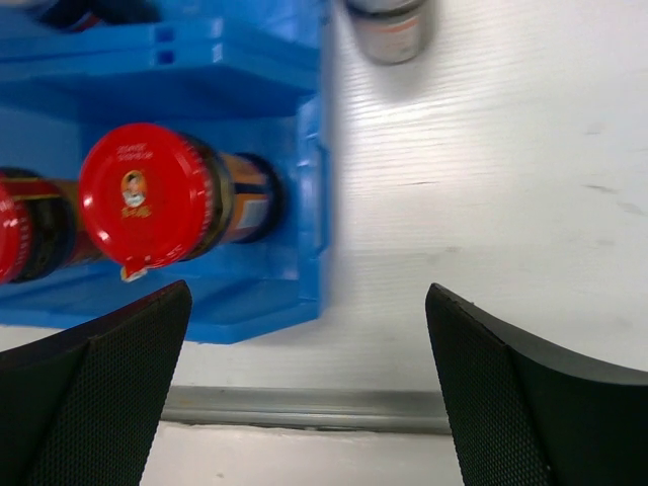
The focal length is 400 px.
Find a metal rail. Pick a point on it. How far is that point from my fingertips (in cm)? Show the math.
Where the fingertips would meet: pixel (307, 293), depth ≈ 14.9 cm
Metal rail: pixel (304, 405), depth ≈ 32.1 cm
Ahead = object depth − fingertip depth = 32.1 − 14.9 = 17.2 cm
Right of the fingertips ≈ -1.0 cm
Down from the fingertips ≈ 11.0 cm
Distance = √(ahead² + right² + down²) = √(17.2² + (-1.0)² + 11.0²) = 20.4 cm
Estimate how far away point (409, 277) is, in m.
0.292
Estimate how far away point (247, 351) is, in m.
0.326
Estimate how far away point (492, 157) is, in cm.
27.0
